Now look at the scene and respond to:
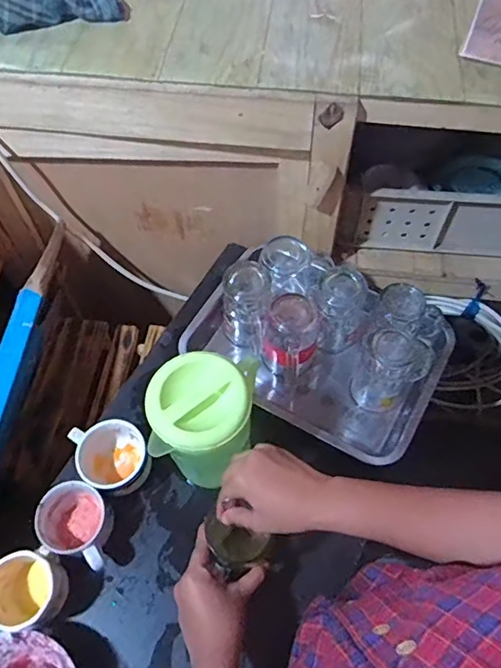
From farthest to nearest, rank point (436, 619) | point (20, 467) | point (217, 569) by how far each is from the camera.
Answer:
point (20, 467) → point (217, 569) → point (436, 619)

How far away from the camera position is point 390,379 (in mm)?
672

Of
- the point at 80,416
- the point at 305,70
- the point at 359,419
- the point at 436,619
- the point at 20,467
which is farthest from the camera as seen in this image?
the point at 80,416

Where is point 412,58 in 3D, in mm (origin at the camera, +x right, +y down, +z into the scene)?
(207, -351, 662)

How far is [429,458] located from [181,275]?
3.530 ft

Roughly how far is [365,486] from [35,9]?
0.728 meters

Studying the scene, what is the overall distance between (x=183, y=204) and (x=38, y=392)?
404 mm

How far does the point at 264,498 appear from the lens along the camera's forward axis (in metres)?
0.493

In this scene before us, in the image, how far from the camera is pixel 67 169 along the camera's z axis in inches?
32.06

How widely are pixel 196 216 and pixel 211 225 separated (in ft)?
0.100

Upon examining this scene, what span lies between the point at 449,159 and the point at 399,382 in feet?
1.667

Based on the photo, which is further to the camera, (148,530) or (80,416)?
(80,416)

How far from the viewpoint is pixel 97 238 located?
3.092ft

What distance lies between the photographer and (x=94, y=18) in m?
0.704

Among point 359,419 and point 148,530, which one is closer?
point 148,530

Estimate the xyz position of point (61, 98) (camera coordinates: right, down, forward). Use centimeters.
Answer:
(-24.7, -30.8, 68.0)

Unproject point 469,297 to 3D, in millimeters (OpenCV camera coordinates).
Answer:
(403, -68, 959)

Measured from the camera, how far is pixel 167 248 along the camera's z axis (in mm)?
954

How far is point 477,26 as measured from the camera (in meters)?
0.697

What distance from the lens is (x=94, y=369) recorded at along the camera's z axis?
97.4cm

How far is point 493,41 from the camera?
2.238 ft

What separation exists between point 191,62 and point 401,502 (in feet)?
1.899

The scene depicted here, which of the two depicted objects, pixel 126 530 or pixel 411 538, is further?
pixel 126 530
